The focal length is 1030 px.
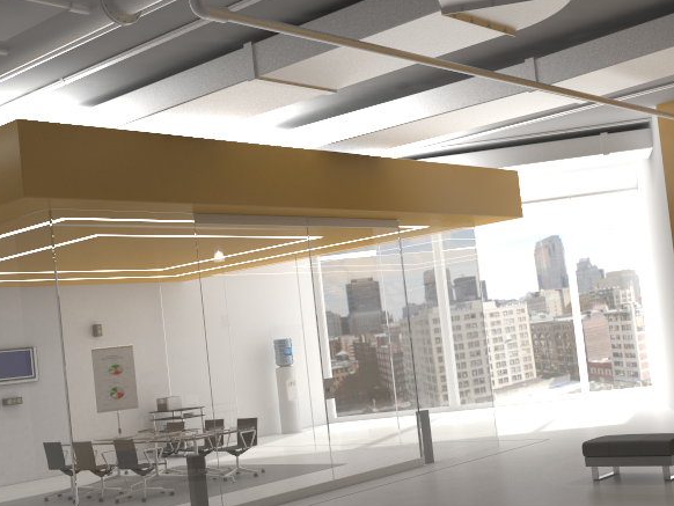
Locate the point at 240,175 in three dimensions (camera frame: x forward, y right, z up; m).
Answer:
(11.11, -1.02, 0.82)

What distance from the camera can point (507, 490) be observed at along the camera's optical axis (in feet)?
34.6

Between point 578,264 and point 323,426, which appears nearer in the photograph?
point 323,426

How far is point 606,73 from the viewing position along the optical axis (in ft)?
32.2

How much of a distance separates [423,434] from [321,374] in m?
2.03

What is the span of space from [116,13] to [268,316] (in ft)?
18.2

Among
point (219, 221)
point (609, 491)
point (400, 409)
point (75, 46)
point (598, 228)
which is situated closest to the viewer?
point (75, 46)

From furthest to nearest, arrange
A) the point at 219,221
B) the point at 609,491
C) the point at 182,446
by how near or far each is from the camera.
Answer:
1. the point at 219,221
2. the point at 182,446
3. the point at 609,491

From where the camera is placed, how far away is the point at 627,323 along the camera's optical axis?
21.5 m

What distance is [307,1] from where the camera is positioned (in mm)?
8474

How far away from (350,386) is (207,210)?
9.85ft

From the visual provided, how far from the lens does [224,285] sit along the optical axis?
1139 centimetres

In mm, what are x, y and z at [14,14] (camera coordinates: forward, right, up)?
(8191, -2473, 1832)

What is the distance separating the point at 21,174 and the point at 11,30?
4.33 feet

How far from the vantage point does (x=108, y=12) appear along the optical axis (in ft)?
22.1

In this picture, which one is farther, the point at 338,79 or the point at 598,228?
the point at 598,228

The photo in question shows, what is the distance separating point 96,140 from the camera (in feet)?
32.3

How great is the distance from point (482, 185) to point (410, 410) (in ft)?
11.0

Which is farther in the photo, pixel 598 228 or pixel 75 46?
pixel 598 228

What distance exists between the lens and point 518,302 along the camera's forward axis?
22109mm

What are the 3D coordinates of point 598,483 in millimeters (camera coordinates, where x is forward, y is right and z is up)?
(10304, 2677, -2365)

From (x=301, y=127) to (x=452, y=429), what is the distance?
466cm

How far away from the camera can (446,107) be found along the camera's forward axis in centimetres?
1089
